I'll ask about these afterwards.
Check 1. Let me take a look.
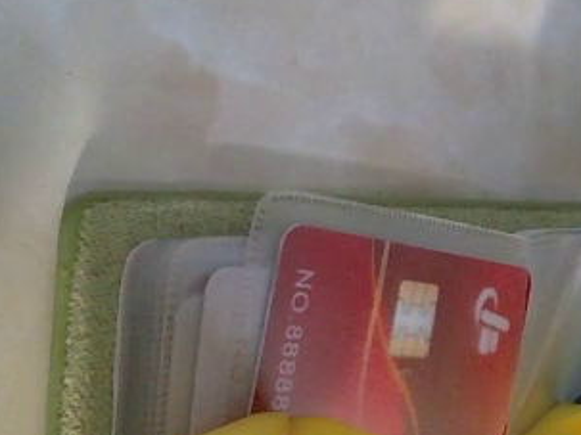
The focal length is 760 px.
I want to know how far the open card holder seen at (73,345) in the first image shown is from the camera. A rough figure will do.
9 cm.

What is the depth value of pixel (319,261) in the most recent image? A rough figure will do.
10 cm.

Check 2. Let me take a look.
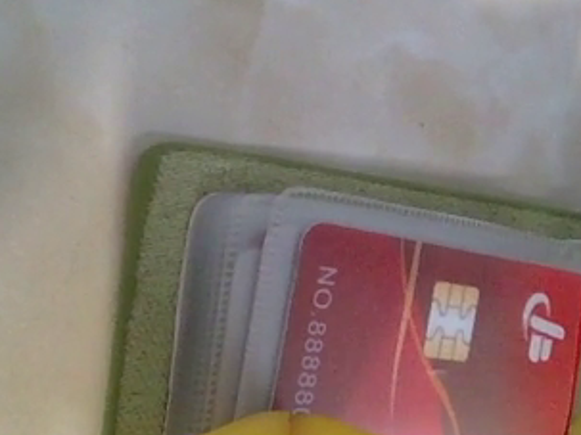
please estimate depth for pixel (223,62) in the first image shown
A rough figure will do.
10 cm.

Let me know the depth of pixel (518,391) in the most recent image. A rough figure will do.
12 cm.

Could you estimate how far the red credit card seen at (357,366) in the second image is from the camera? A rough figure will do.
10 cm.

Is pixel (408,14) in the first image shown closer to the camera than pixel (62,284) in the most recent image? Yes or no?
No.

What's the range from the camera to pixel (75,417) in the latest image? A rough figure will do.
9 cm.

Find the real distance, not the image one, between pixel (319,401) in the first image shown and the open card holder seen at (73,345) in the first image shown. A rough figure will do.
3 cm.

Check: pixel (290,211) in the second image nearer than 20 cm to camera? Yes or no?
Yes.

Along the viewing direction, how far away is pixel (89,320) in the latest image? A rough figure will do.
9 cm.

